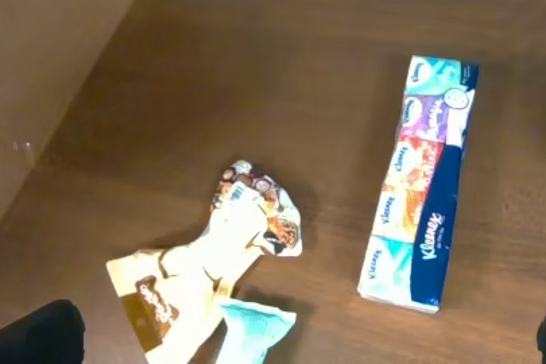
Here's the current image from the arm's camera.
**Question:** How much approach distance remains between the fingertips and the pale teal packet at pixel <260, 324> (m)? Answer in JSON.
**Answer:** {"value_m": 0.248}

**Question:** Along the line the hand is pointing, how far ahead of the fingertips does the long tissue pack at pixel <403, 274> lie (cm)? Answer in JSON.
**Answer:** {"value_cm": 24.1}

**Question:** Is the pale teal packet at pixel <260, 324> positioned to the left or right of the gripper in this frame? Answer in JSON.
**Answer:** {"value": "left"}

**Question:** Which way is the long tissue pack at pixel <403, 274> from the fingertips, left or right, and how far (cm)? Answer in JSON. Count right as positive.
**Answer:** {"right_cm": 6.7}

